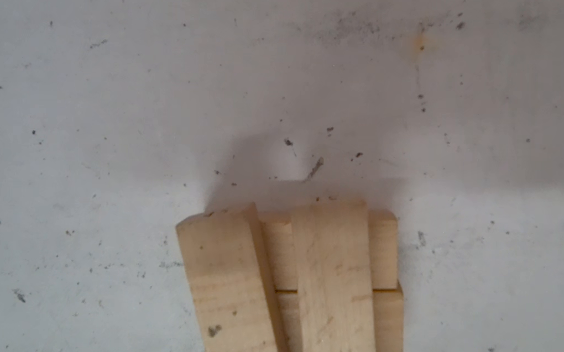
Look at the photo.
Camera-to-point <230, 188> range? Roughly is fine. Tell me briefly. Point <230, 188> lies at roughly 15 cm from the camera.
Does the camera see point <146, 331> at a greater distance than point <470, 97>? Yes
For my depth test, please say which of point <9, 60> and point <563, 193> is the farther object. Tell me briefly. For point <9, 60> versus point <563, 193>, the deeper object is point <9, 60>.
